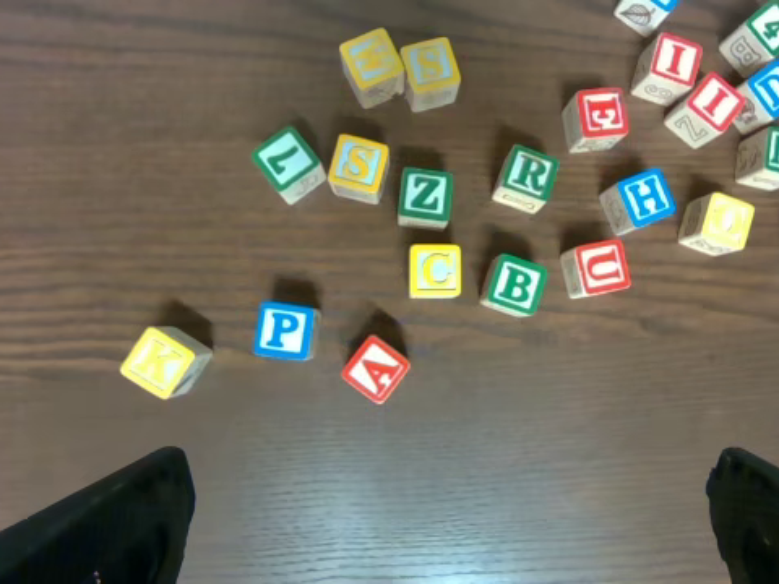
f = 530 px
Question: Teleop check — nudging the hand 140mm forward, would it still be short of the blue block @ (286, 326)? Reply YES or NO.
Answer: YES

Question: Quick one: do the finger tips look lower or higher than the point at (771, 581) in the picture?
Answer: higher

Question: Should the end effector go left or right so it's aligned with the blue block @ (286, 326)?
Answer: left

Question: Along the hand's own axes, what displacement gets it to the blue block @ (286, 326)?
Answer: left: 90mm, down: 76mm, forward: 188mm

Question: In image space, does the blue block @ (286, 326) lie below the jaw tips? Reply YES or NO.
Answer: NO

